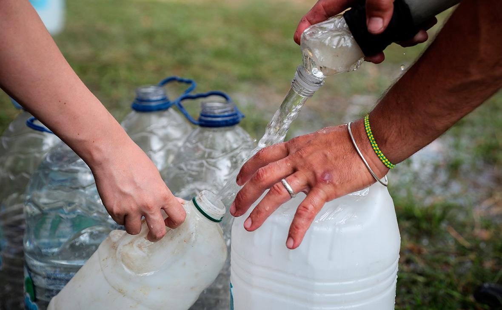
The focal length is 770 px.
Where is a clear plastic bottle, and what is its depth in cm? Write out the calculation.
Pixel: (211, 172)
Edge pixels: (208, 308), (212, 92)
Size in pixels = √((212 − 208)² + (308 − 92)²) = 216 px
Physical size ≈ 28.1 cm
Depth = focal length × physical size / size in pixels = 770 × 28.1 / 216 = 100.2 cm
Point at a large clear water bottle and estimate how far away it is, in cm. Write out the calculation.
Pixel: (60, 224)
Edge pixels: (44, 308), (74, 152)
Size in pixels = √((74 − 44)² + (308 − 152)²) = 159 px
Physical size ≈ 19.9 cm
Depth = focal length × physical size / size in pixels = 770 × 19.9 / 159 = 96.4 cm
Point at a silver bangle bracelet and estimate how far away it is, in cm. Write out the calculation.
Pixel: (364, 160)
Edge pixels: (346, 123), (383, 186)
Size in pixels = √((383 − 346)² + (186 − 123)²) = 73 px
Physical size ≈ 7.5 cm
Depth = focal length × physical size / size in pixels = 770 × 7.5 / 73 = 79.1 cm
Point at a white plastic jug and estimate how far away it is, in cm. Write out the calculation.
Pixel: (320, 257)
Edge pixels: (232, 277), (399, 239)
Size in pixels = √((399 − 232)² + (277 − 239)²) = 171 px
Physical size ≈ 17.9 cm
Depth = focal length × physical size / size in pixels = 770 × 17.9 / 171 = 80.6 cm
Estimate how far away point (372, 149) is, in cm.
76.4
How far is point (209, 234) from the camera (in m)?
0.819
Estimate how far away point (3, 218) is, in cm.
109.5
